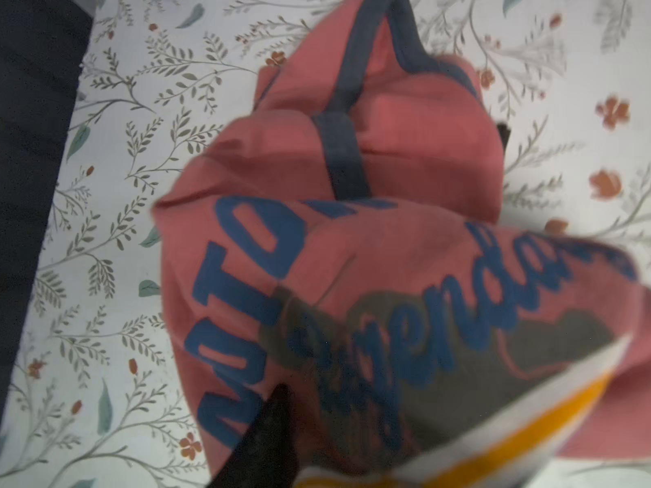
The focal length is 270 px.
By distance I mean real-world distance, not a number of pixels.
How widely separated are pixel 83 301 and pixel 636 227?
0.350 metres

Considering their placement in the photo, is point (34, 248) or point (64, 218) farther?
point (34, 248)

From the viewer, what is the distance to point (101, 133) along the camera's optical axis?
23.9cm

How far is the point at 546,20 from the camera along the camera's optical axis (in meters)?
0.156

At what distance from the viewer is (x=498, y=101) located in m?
0.156

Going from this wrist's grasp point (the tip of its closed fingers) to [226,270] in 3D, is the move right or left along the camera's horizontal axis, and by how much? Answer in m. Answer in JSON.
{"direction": "left", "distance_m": 0.037}

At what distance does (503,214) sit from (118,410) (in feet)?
0.879

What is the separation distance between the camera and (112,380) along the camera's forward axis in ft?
0.647

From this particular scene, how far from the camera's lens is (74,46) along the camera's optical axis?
0.291m

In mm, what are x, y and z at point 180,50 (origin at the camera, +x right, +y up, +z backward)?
(-116, 146, -231)

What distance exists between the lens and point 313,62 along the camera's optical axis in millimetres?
166

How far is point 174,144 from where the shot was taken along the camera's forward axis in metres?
0.217

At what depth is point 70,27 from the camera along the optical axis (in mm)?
288

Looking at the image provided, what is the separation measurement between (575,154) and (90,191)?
1.100 feet

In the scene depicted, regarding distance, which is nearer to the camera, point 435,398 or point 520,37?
point 435,398

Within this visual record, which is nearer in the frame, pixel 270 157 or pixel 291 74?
pixel 270 157

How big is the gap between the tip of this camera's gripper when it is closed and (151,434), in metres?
0.159

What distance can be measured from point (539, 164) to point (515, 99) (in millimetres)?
40

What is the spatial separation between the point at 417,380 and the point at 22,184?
0.352 metres

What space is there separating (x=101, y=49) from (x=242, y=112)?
6.32 inches

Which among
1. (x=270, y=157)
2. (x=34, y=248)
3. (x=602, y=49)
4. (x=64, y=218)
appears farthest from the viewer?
(x=34, y=248)

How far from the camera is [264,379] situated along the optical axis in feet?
0.277

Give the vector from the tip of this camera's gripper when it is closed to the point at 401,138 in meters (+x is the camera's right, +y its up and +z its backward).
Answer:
(0.029, 0.096, -0.030)

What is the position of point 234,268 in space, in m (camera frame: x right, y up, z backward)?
(-0.027, -0.007, -0.086)

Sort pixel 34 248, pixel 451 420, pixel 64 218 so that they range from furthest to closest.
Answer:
pixel 34 248, pixel 64 218, pixel 451 420

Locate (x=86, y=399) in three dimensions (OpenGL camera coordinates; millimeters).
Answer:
(-162, -100, -200)

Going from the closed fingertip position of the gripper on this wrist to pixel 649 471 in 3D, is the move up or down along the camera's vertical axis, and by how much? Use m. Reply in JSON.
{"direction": "down", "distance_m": 0.045}
